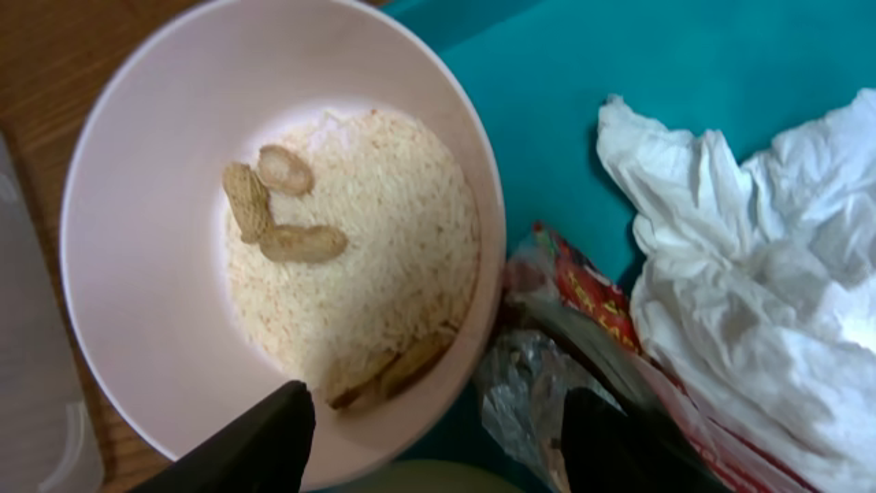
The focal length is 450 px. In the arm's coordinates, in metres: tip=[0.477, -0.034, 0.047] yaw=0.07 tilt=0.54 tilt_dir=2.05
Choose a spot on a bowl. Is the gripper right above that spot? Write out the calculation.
Bowl: pixel (253, 62)
Where the gripper would land: (437, 401)
Gap right in the image ≈ -0.057 m
Gap up in the image ≈ 0.086 m
Image right, in the arm's axes = (cos(yaw), sin(yaw)) = (cos(0.07), sin(0.07)) = (0.998, 0.070)
Image up, in the arm's axes = (-sin(yaw), cos(yaw)) = (-0.070, 0.998)
Move = gap right × image right + gap up × image up = -0.057 × (0.998, 0.070) + 0.086 × (-0.070, 0.998) = (-0.063, 0.082) m
New position = tip + move = (0.477, -0.034) + (-0.063, 0.082) = (0.414, 0.048) m
Length of the move = √((-0.063)² + 0.082²) = 0.103 m
Lined up (within 0.02 m)? 0.103 ≥ 0.02, so no
